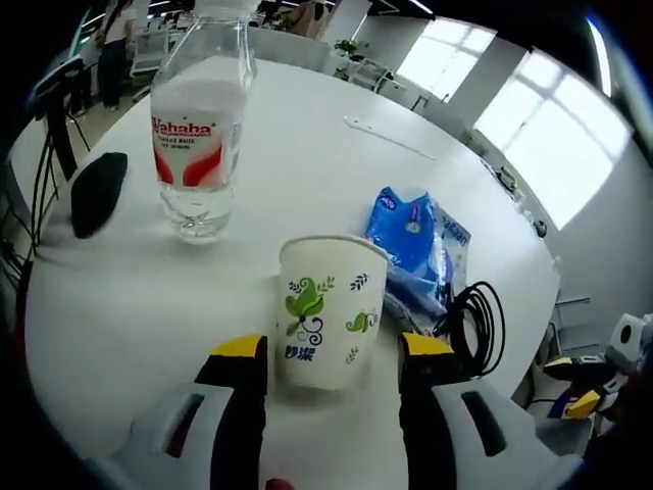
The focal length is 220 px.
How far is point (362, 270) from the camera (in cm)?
9.8
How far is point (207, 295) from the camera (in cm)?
13.0
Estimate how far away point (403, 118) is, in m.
0.69
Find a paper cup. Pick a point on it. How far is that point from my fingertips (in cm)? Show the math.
Where the fingertips would meet: pixel (328, 326), depth ~ 12.4 cm
Paper cup: pixel (332, 280), depth ~ 9.5 cm
Ahead = object depth - fingertip depth = 9.5 - 12.4 = -2.9 cm
Right of the fingertips ~ 0.2 cm
Down from the fingertips ~ -3.4 cm
Total distance = sqrt(ahead**2 + right**2 + down**2) = sqrt((-2.9)**2 + 0.2**2 + (-3.4)**2) = 4.5 cm
